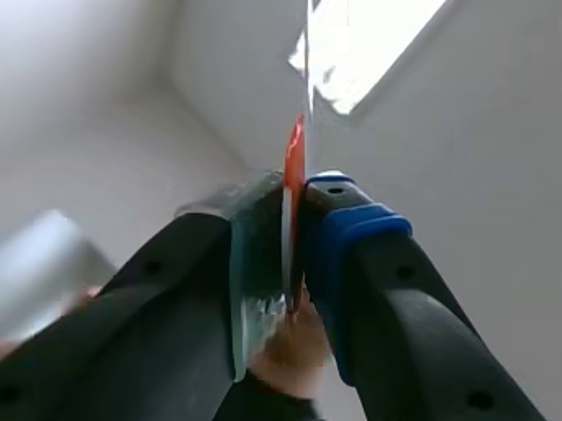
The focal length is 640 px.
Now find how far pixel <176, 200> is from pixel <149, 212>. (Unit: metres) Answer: 0.11
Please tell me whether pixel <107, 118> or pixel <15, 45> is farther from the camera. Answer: pixel <107, 118>
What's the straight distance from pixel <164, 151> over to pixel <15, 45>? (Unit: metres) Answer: 0.85
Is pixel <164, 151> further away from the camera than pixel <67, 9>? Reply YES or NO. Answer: YES.
